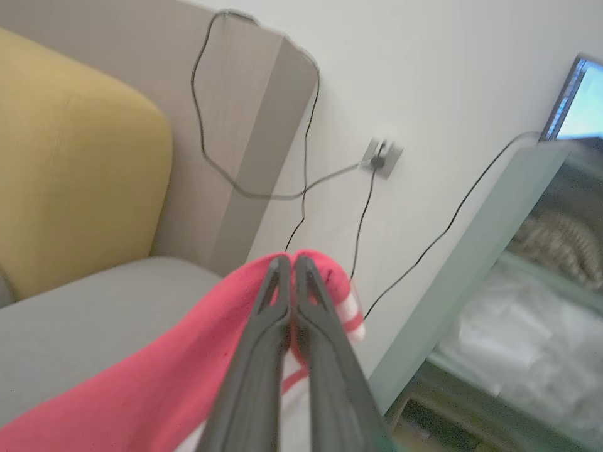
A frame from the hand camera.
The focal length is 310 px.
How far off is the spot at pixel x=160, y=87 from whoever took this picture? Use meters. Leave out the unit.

0.760

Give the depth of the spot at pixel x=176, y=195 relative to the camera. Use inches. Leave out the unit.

30.9

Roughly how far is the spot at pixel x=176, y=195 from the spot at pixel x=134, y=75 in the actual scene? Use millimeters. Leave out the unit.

330

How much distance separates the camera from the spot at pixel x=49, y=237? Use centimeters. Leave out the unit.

53.9

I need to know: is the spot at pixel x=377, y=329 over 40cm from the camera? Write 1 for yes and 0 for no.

1

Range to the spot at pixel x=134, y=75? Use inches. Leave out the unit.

30.9

